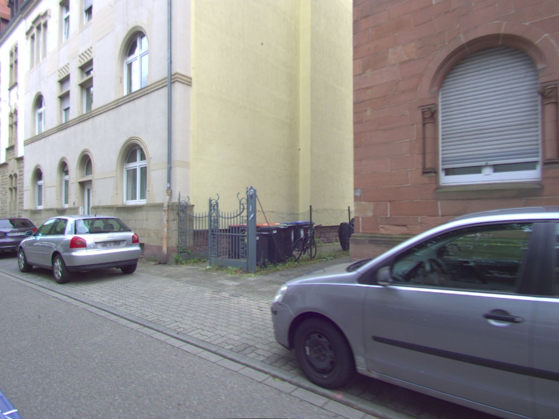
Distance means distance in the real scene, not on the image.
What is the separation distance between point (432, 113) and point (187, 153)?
677 centimetres

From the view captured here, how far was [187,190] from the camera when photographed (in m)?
10.1

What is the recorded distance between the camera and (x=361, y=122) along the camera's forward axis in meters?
6.48

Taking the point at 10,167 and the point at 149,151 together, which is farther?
the point at 10,167

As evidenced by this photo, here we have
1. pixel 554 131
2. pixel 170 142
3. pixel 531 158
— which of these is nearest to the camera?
pixel 554 131

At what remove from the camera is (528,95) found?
521 cm

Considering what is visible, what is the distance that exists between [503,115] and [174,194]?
782 cm

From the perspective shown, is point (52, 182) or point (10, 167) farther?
point (10, 167)

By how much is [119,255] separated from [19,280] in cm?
225

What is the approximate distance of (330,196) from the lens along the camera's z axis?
15.5 meters

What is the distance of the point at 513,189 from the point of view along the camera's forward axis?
16.6 ft

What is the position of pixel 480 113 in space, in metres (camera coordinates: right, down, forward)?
(3.05, -1.42, 5.51)

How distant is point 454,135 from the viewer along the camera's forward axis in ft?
18.8

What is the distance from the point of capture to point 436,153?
5765 mm

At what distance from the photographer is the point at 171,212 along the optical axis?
983cm

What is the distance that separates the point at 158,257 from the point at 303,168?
6.99 meters

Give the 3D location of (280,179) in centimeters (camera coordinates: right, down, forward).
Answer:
(1, -111, 1351)

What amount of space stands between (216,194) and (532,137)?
7962 millimetres

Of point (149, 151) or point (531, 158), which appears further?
point (149, 151)

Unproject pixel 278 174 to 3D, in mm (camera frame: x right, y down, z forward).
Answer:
(-64, -1291, 13368)

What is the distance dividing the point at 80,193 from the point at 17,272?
6.43 meters

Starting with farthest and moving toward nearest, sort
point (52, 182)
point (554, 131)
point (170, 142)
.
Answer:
point (52, 182) > point (170, 142) > point (554, 131)

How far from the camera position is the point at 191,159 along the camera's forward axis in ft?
33.5
